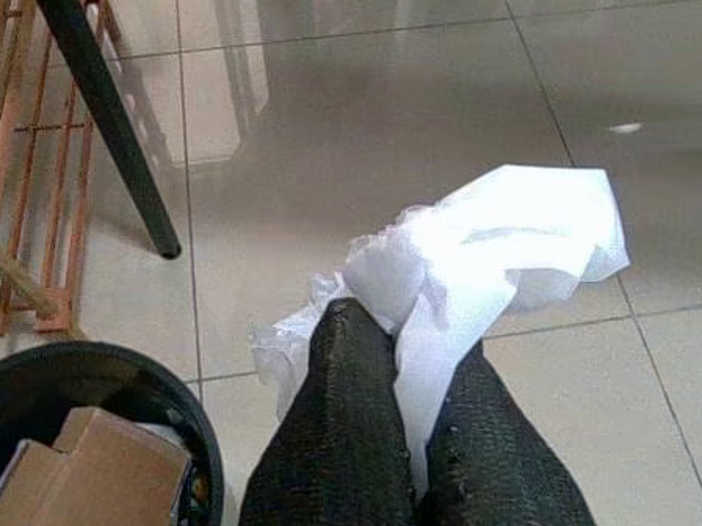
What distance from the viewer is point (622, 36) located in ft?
3.066

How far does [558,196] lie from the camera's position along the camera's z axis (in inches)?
3.01

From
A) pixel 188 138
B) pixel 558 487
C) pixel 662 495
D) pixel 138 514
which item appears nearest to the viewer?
pixel 558 487

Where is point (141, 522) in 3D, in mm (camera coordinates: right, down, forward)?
(-171, 212, 505)

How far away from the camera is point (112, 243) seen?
2.666ft

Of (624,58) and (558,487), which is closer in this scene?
(558,487)

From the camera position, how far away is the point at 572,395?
721 millimetres

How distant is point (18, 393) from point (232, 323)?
0.283 meters

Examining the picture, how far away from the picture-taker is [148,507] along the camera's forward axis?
50.6 cm

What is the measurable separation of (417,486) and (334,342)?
1.8 cm

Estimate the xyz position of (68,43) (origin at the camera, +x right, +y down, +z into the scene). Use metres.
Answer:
(-0.225, -0.175, 0.500)

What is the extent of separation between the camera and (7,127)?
0.587 meters

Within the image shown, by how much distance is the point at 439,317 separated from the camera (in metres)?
0.073

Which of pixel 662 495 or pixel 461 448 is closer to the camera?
pixel 461 448

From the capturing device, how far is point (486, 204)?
77 mm

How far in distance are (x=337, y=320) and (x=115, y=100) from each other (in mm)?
568

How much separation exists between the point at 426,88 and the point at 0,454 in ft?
2.273

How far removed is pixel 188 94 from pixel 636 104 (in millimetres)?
636

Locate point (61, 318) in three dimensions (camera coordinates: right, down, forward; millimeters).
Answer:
(-308, 59, 662)

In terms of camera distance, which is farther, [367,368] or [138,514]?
[138,514]

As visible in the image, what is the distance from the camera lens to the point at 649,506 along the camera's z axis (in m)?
0.665

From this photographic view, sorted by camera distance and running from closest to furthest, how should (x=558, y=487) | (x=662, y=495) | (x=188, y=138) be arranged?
(x=558, y=487) < (x=662, y=495) < (x=188, y=138)

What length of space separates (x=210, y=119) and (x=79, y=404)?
47.4cm
